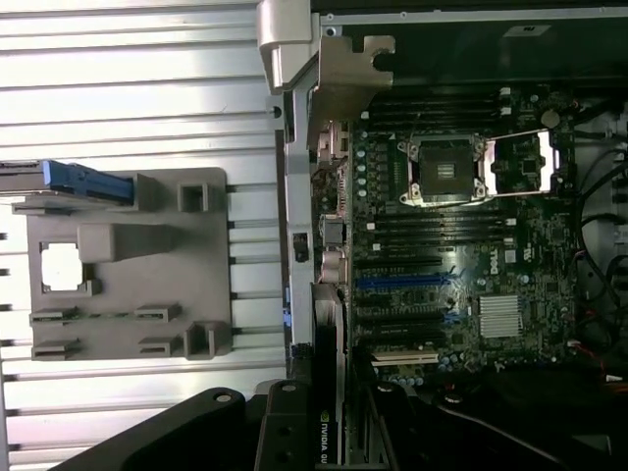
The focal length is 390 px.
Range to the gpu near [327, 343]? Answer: About 5.5 inches.
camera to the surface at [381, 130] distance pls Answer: About 16.1 inches.
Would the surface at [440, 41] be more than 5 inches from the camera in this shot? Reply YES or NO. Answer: YES.
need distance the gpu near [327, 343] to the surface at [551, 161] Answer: About 13.1 inches.
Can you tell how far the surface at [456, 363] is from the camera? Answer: About 16.5 inches.
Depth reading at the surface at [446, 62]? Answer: About 14.0 inches.
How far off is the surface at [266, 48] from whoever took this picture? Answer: About 10.5 inches.
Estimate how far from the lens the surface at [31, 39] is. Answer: About 16.8 inches.
